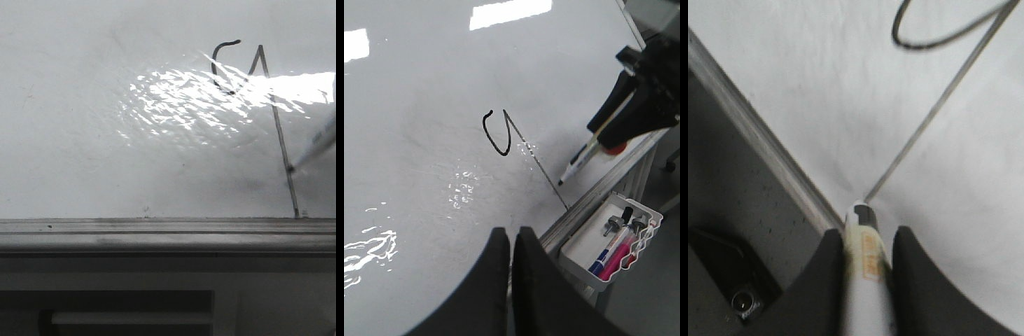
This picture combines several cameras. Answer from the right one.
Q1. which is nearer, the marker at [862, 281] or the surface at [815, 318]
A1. surface at [815, 318]

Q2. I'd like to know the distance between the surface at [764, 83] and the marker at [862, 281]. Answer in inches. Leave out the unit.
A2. 6.8

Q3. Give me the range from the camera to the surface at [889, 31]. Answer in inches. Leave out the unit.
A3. 6.9

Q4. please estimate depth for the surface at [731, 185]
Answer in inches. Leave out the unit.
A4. 42.7

